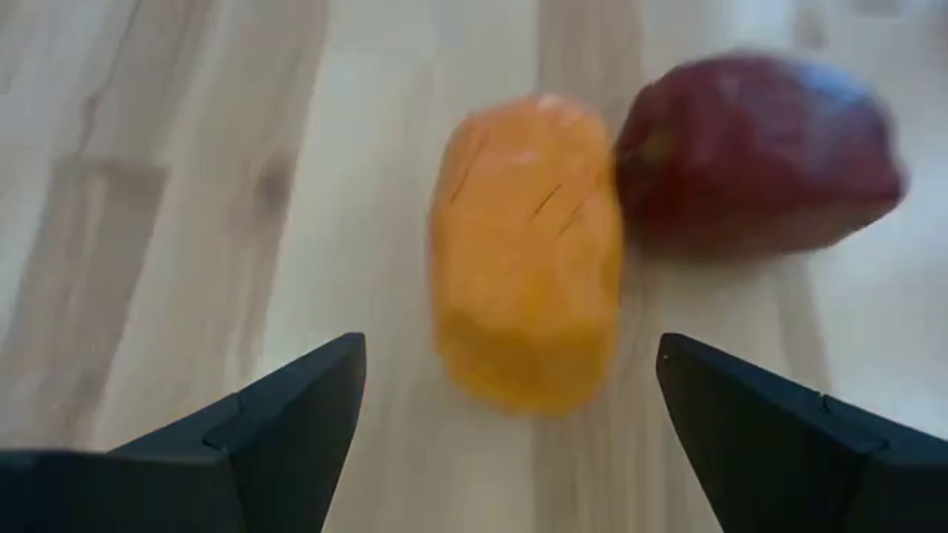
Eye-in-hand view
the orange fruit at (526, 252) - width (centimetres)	4.9
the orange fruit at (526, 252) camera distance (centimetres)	11.9
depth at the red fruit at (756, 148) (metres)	0.127
